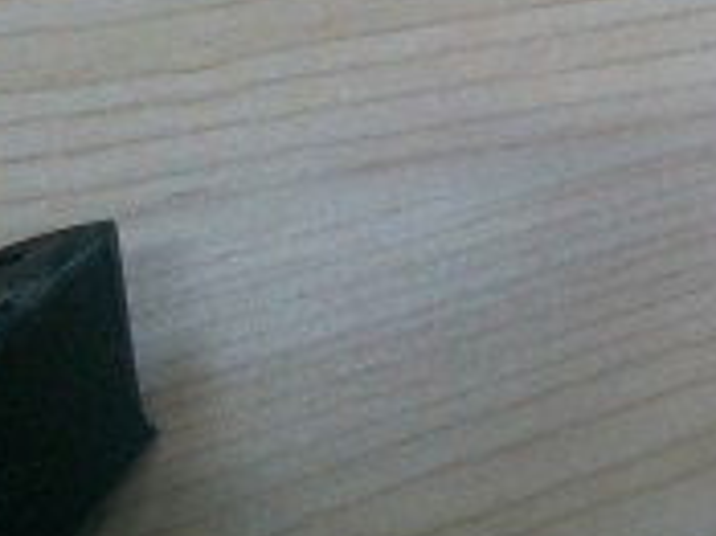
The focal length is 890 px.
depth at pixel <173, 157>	114 mm
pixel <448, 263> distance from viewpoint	105 mm
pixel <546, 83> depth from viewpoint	113 mm
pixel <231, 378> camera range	102 mm
